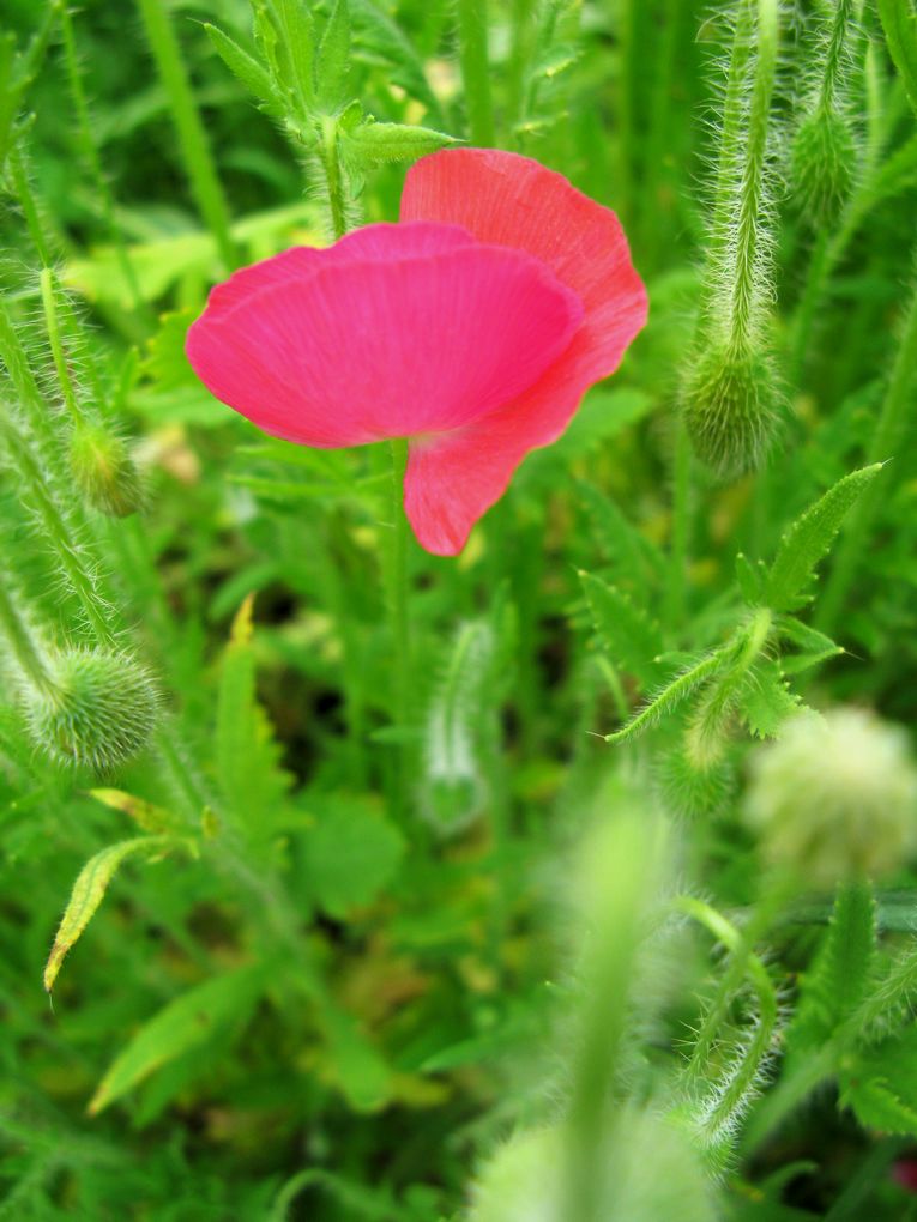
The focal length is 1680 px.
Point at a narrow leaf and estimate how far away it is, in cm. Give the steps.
Location: (180, 1030)
Edge pixels: (88, 1107), (261, 969)
Size in pixels = √((261 - 88)² + (1107 - 969)²) = 221 px
Real size ≈ 4.1 cm
Distance from the camera = focal length × real size / size in pixels = 1680 × 4.1 / 221 = 31.2 cm
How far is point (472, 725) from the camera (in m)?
0.314
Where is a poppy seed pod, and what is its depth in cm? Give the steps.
Location: (730, 409)
Edge pixels: (729, 345), (730, 478)
Size in pixels = √((730 - 729)² + (478 - 345)²) = 133 px
Real size ≈ 1.9 cm
Distance from the camera = focal length × real size / size in pixels = 1680 × 1.9 / 133 = 24.0 cm
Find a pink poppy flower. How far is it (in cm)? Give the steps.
Location: (435, 328)
Edge pixels: (216, 394), (629, 266)
Size in pixels = √((629 - 216)² + (394 - 266)²) = 432 px
Real size ≈ 5.8 cm
Distance from the camera = focal length × real size / size in pixels = 1680 × 5.8 / 432 = 22.6 cm
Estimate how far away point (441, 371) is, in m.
0.220
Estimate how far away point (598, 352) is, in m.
0.226
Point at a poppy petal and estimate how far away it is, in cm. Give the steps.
Location: (589, 358)
Edge pixels: (460, 549), (544, 168)
Size in pixels = √((544 - 460)² + (549 - 168)²) = 390 px
Real size ≈ 5.4 cm
Distance from the camera = focal length × real size / size in pixels = 1680 × 5.4 / 390 = 23.3 cm
